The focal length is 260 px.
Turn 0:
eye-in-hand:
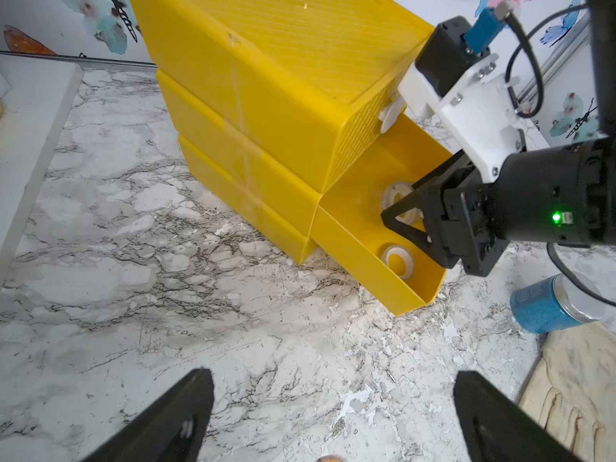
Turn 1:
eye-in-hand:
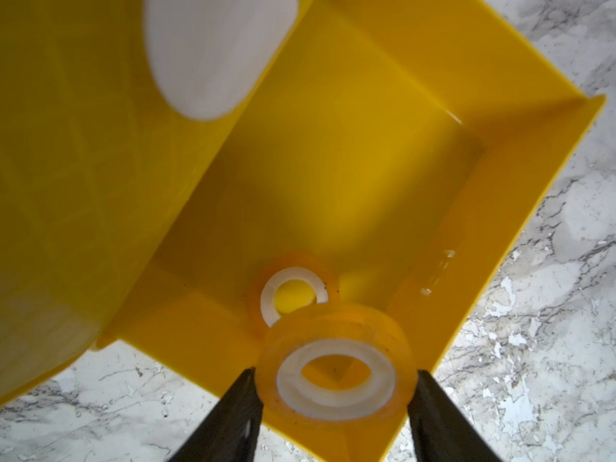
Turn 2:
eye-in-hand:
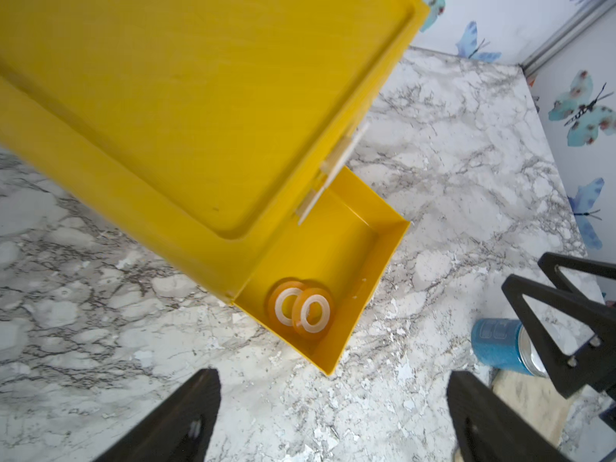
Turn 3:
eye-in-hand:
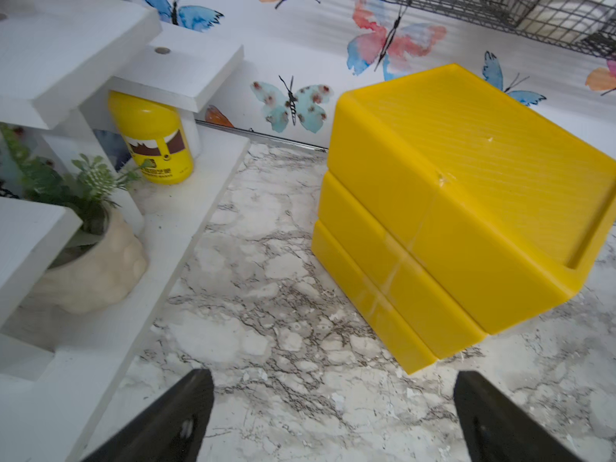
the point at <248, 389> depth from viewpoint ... 28.6 centimeters
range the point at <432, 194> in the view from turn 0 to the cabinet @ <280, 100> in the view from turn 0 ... 12.3 centimeters
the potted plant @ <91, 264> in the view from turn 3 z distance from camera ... 26.6 centimeters
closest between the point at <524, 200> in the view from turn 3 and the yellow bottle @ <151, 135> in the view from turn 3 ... the point at <524, 200> in the view from turn 3
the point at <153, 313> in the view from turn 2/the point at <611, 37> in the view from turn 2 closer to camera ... the point at <153, 313> in the view from turn 2
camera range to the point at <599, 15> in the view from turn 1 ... 16.3 centimeters
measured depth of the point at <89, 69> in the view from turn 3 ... 20.1 centimeters
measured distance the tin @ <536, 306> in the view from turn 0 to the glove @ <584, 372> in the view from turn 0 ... 11.7 centimeters
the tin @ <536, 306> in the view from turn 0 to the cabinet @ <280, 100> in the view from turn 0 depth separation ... 14.6 centimeters
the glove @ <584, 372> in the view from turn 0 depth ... 32.7 centimeters
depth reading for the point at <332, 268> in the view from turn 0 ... 36.1 centimeters
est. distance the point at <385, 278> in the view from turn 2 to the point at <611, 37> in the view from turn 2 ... 63.2 centimeters
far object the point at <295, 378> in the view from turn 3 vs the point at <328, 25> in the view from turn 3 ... the point at <328, 25> in the view from turn 3
